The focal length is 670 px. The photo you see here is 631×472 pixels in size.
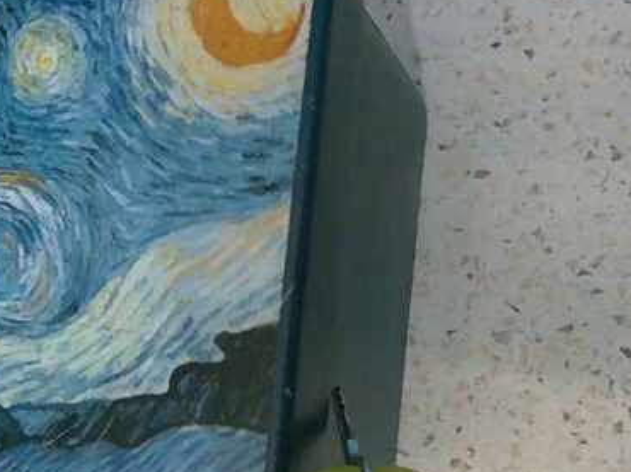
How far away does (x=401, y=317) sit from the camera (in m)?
0.153

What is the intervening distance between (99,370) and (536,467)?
9.9 centimetres

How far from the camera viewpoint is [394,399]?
0.152m

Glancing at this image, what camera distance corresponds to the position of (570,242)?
15.0 centimetres

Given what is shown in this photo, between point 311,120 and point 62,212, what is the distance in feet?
0.142

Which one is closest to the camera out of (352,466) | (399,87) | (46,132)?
(352,466)

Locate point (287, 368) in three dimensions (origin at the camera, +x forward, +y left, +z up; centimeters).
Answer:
(9.2, 0.4, -1.8)

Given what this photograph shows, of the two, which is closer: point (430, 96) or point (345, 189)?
point (345, 189)

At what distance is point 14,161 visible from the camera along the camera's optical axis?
11.3 centimetres

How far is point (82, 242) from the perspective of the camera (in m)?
0.106

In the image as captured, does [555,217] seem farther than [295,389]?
Yes

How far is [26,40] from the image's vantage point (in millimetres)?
115

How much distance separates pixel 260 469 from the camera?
3.61 inches

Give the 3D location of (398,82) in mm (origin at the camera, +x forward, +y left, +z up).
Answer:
(138, -17, 32)

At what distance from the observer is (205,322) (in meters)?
0.098

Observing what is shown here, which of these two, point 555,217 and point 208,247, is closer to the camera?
point 208,247

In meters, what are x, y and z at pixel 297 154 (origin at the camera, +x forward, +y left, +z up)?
(0.096, 0.002, 0.012)

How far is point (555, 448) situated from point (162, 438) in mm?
92

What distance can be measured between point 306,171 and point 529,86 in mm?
86

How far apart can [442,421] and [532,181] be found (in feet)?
0.199

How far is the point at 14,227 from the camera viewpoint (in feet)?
0.365

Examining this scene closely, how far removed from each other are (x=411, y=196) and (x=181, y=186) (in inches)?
2.69

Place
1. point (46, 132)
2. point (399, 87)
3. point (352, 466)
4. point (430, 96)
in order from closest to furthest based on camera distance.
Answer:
point (352, 466) → point (46, 132) → point (399, 87) → point (430, 96)
